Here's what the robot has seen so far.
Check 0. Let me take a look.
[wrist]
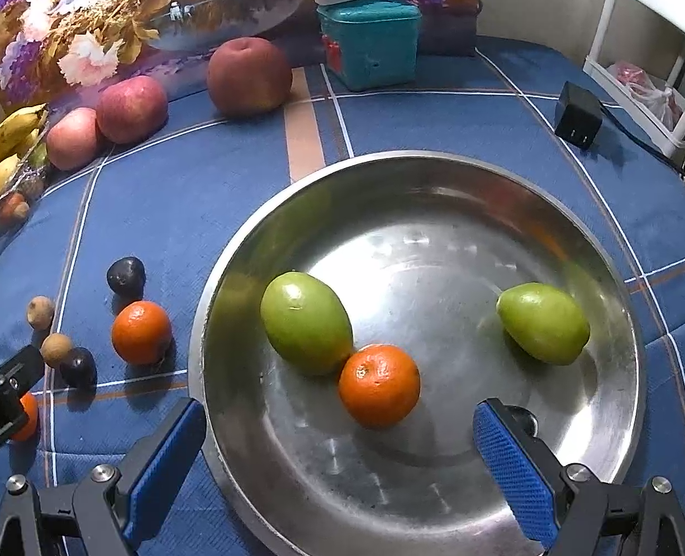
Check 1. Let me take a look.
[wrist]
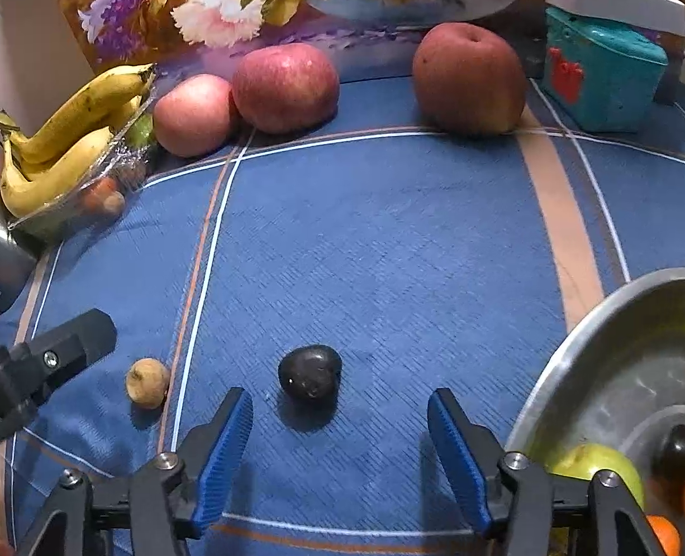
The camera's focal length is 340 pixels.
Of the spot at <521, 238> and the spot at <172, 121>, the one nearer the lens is the spot at <521, 238>.
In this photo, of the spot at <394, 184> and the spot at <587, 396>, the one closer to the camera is the spot at <587, 396>.
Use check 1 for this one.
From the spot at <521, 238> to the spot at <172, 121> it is 24.9 cm.
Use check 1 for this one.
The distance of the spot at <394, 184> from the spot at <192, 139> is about 16.0 cm.
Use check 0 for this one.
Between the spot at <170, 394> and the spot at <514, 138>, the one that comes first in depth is the spot at <170, 394>.
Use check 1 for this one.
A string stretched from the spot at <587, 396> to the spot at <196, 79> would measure 32.2 cm.
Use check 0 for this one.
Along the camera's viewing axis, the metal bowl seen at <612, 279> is 15.2 cm out.
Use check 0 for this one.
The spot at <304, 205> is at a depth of 19.2 cm.
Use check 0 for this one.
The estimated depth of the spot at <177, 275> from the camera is 20.4 cm.
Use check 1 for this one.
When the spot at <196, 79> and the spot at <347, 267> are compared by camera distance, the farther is the spot at <196, 79>.
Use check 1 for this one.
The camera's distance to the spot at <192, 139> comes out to 23.3 cm.
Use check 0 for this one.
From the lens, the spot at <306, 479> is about 14.2 cm away.
